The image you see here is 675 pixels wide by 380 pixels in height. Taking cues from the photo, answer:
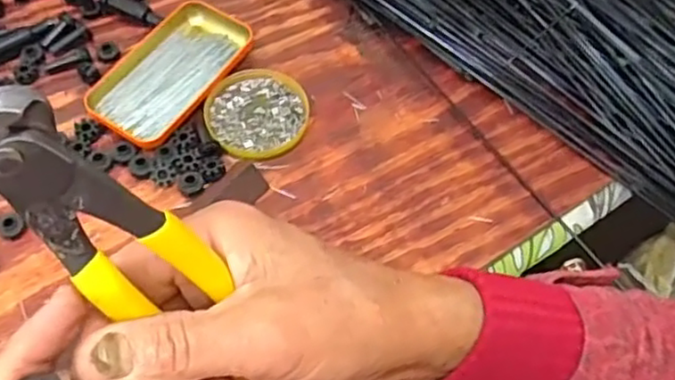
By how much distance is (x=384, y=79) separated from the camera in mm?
590

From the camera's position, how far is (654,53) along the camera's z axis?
0.571 metres

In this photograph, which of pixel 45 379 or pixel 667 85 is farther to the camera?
pixel 667 85

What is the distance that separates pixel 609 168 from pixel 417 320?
37.0 centimetres

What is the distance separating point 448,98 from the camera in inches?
22.73

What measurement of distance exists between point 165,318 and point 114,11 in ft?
1.532

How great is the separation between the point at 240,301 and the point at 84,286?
0.050m

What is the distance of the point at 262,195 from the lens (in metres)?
0.516

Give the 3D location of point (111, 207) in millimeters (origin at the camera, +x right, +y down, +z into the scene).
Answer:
(-67, 5, 198)

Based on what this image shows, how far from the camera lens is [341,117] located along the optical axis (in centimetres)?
56.3

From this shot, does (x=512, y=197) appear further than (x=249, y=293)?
Yes

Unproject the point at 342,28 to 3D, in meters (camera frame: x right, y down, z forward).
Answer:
(0.005, -0.149, 0.618)

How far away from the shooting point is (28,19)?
0.611m

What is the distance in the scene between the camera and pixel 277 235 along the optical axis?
0.240 m

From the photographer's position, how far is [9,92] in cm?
17.3

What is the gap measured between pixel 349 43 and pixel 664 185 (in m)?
0.290

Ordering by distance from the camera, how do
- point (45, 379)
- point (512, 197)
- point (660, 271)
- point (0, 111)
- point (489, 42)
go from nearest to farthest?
point (0, 111) → point (45, 379) → point (512, 197) → point (489, 42) → point (660, 271)

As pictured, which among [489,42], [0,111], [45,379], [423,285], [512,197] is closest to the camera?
[0,111]

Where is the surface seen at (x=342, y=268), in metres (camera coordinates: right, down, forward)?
(0.002, 0.027, 0.237)

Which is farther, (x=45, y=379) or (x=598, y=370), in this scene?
(x=598, y=370)

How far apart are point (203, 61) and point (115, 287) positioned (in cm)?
39.9

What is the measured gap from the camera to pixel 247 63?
58.9 centimetres

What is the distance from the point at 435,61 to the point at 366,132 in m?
0.101
